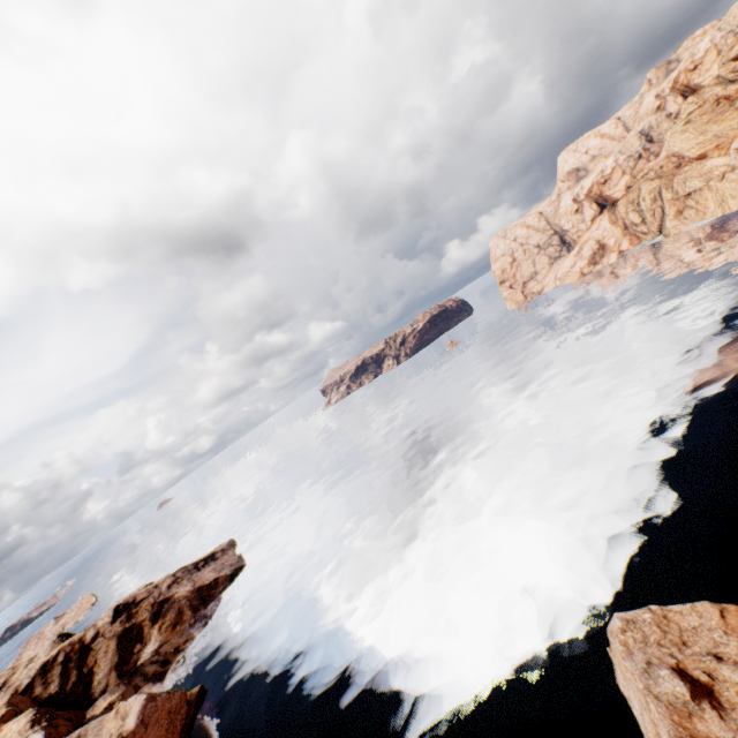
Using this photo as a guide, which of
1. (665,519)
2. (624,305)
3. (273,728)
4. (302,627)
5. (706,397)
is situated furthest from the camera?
(624,305)

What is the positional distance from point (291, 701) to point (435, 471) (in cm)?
3464

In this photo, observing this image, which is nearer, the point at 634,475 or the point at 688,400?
the point at 634,475

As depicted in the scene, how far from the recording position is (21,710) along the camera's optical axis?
181 feet

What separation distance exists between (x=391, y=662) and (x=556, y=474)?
25585 millimetres

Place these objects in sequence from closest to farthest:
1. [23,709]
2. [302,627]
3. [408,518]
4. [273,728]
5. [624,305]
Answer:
[273,728], [302,627], [408,518], [23,709], [624,305]

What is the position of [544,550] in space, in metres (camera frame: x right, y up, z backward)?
(16.02, -16.55, -33.62)

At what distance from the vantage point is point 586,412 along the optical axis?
162 feet

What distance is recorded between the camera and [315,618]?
148 feet

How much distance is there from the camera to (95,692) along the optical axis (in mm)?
60875

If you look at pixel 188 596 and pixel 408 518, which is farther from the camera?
pixel 188 596

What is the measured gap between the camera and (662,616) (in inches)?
878

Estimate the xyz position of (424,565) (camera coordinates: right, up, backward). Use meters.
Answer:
(6.30, -22.16, -41.59)

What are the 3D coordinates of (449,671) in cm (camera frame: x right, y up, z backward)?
(627, -2370, -2889)

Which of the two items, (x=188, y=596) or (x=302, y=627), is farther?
(x=188, y=596)

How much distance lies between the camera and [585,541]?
32.0 meters

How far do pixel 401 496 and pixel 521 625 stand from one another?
31859mm

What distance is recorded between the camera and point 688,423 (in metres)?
36.8

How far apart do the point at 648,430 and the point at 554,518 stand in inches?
568

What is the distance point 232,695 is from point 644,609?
43349 millimetres

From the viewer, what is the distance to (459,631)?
3152cm

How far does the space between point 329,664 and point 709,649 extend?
31621 millimetres

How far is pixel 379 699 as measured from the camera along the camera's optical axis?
30328 millimetres
